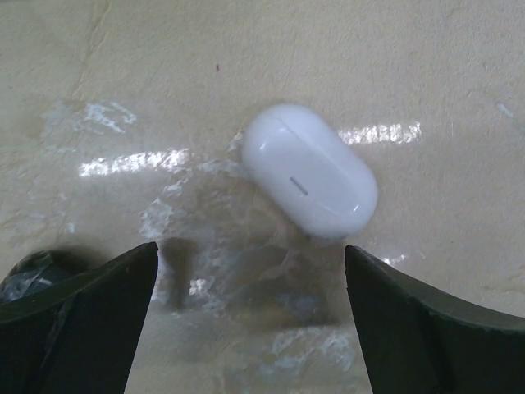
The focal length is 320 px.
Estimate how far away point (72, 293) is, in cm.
8.6
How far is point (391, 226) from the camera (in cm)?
15.7
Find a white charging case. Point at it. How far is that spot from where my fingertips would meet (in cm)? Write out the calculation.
Where the fingertips would meet: at (250, 252), depth: about 14.8 cm
White charging case: at (298, 160), depth: about 13.2 cm
Forward = object depth - fingertip depth = 13.2 - 14.8 = -1.6 cm
Right of the fingertips: about 2.1 cm
Down from the fingertips: about -4.1 cm
Distance = sqrt(forward^2 + right^2 + down^2) = sqrt((-1.6)^2 + 2.1^2 + (-4.1)^2) = 4.9 cm
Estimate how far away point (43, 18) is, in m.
0.149
